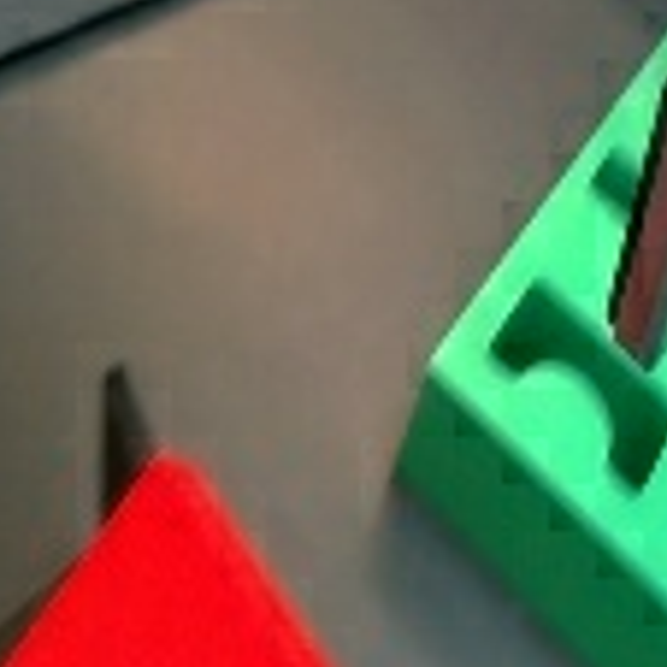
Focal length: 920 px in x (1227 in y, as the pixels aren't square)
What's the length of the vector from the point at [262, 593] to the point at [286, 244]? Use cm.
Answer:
18.0 centimeters
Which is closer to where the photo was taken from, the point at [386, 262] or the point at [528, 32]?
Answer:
The point at [386, 262]
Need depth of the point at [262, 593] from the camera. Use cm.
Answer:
21.9 centimeters
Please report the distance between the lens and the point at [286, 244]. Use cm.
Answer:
38.4 centimeters
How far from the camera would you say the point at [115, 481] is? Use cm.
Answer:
26.8 centimeters
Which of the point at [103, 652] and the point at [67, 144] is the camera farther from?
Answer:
The point at [67, 144]
